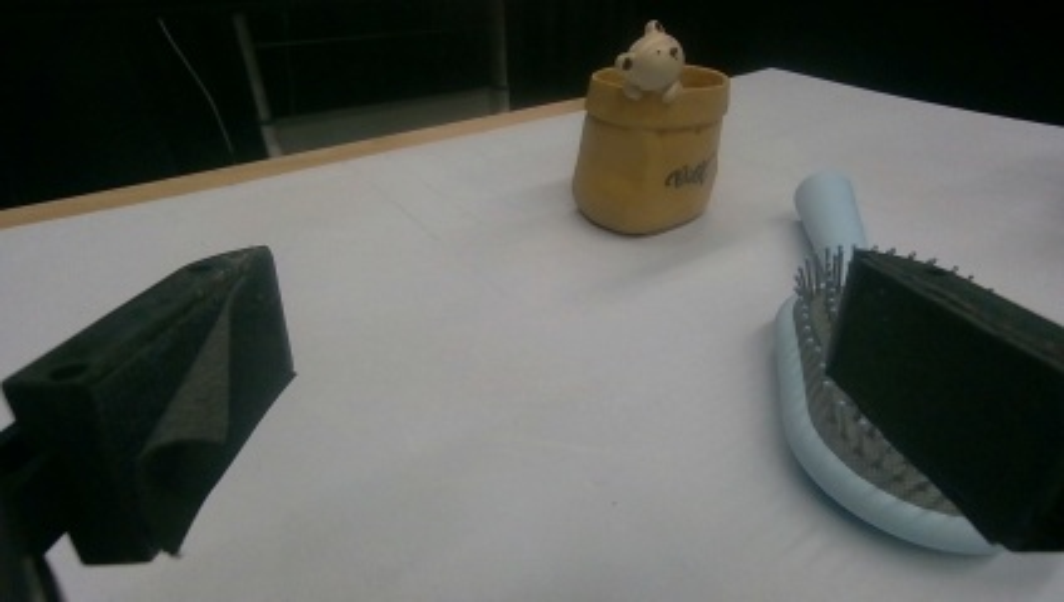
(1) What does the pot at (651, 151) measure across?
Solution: Best guess: 7.4 centimetres.
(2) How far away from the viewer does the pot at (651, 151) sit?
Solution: 27.9 centimetres, roughly.
